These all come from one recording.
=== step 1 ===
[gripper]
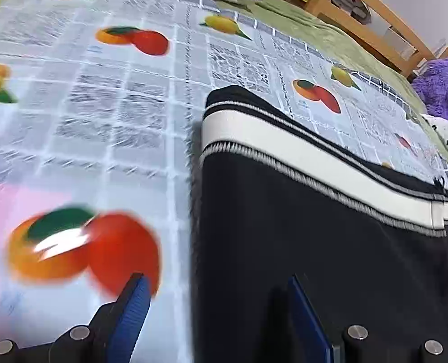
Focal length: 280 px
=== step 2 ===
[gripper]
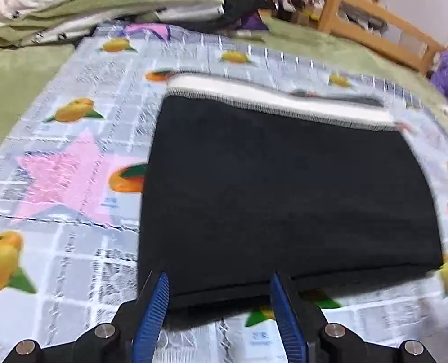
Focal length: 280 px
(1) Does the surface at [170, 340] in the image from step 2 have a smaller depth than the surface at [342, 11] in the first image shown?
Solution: Yes
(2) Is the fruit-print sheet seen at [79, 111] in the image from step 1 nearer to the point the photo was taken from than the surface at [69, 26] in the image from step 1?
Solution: Yes
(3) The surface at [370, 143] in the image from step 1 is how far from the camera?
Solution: 36.1 centimeters
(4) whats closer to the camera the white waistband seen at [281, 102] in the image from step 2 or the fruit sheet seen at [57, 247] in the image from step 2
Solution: The fruit sheet
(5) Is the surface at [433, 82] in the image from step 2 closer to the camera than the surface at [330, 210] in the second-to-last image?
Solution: No
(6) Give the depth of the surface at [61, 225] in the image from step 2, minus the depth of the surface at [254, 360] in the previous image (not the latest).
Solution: 9.7 centimeters
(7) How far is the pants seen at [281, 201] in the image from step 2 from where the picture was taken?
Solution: 22.7 centimeters
